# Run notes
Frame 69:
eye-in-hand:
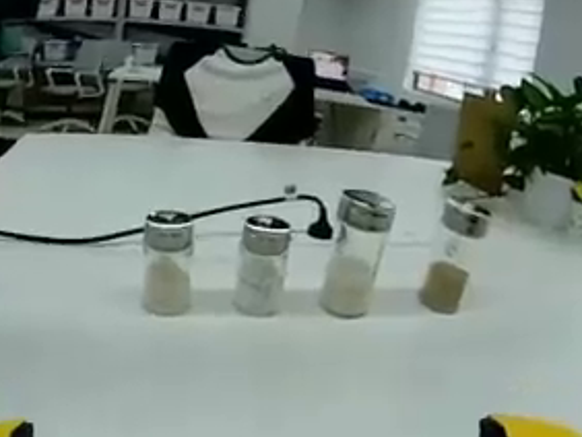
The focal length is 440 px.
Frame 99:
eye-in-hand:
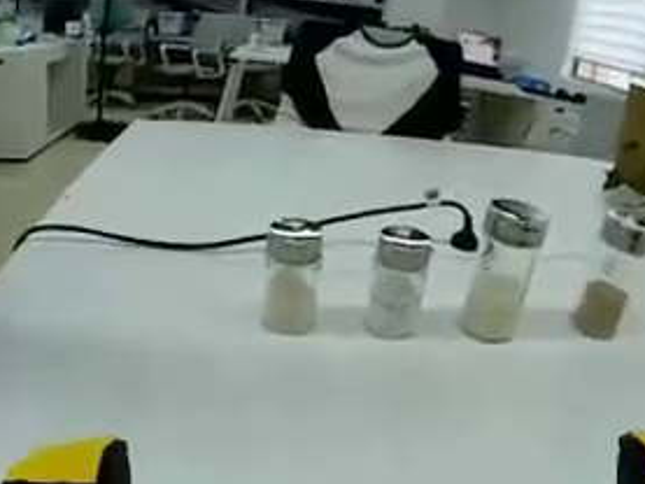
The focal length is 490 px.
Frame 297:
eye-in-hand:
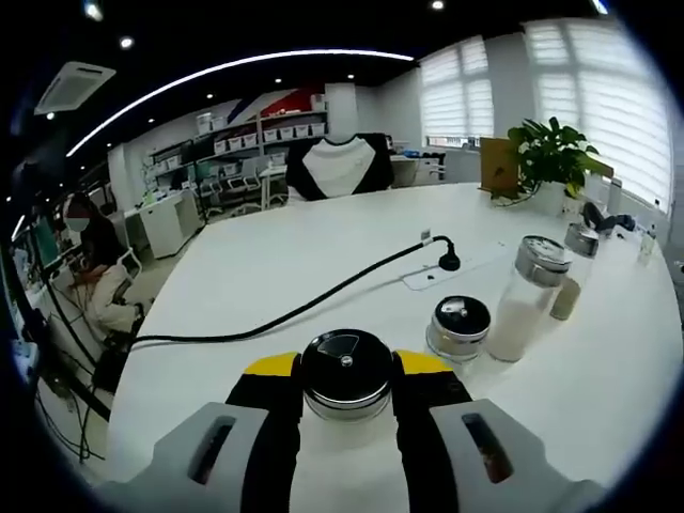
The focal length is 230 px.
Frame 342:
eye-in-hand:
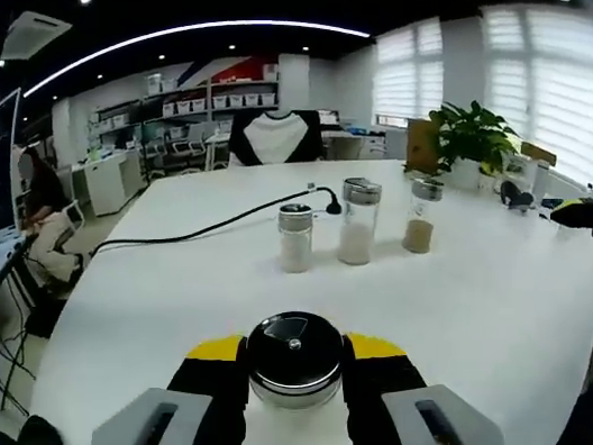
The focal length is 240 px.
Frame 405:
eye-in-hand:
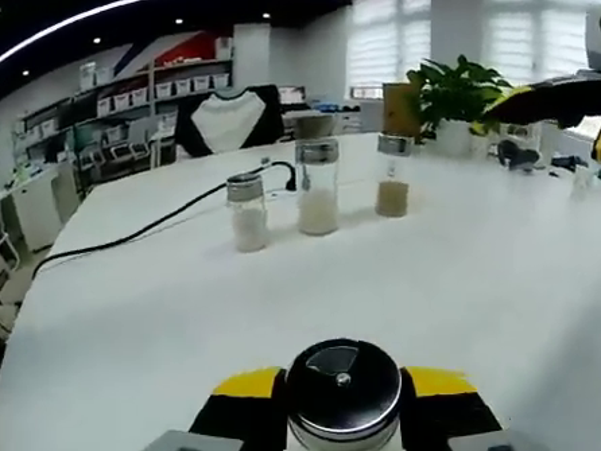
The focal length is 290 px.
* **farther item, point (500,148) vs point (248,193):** Point (500,148).
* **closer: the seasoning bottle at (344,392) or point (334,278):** The seasoning bottle at (344,392).
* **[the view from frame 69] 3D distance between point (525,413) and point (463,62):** 146.7 inches.
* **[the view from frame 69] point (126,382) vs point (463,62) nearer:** Point (126,382).
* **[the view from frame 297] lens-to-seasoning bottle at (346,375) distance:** 3.5 inches.
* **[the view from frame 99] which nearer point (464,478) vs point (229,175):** Point (464,478).
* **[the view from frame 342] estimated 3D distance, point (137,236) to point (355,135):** 125.2 inches.
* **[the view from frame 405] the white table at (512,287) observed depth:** 9.5 inches.
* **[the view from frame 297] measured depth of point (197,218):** 122.4 inches.
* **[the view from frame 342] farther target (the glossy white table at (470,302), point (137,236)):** Point (137,236).
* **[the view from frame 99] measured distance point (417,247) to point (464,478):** 7.3 inches.
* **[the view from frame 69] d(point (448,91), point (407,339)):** 147.4 inches.
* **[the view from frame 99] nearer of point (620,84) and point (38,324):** Point (38,324).
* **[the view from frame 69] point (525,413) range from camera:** 12.9 inches.
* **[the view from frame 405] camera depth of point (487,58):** 73.1 inches.
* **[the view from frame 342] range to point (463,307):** 9.7 inches.
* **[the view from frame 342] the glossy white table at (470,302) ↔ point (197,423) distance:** 13.7 inches.
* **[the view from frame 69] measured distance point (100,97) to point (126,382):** 164.1 inches.
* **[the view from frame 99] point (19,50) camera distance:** 102.8 inches.
